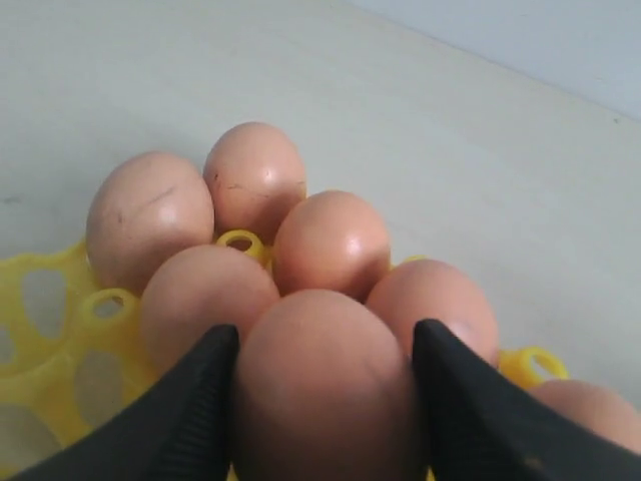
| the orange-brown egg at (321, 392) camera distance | 88mm |
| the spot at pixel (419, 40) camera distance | 419mm |
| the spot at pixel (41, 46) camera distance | 369mm |
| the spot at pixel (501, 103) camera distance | 355mm |
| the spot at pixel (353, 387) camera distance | 89mm |
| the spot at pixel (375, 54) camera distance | 397mm |
